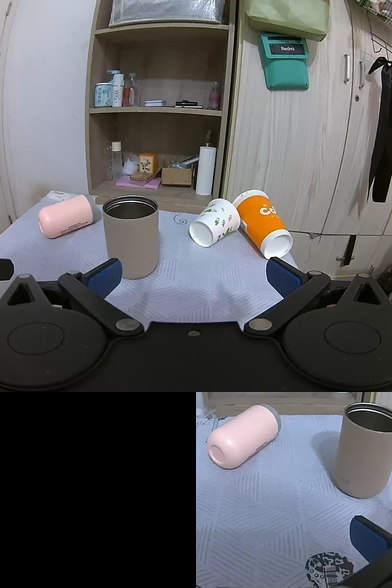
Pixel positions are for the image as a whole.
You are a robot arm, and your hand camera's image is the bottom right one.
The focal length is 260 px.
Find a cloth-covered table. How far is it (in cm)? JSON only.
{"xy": [261, 507], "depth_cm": 30.8}
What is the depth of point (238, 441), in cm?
34.7
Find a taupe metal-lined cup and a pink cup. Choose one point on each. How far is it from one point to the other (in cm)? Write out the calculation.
Taupe metal-lined cup: pixel (367, 449), depth: about 27.1 cm
Pink cup: pixel (242, 436), depth: about 35.4 cm
Difference in the image plane: about 14.5 cm
Depth difference = 35.4 - 27.1 = 8.3 cm
Total distance = sqrt(difference in the image plane^2 + depth difference^2) = sqrt(14.5^2 + 8.3^2) = 16.7 cm
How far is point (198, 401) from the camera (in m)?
1.173
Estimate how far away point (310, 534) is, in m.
0.274
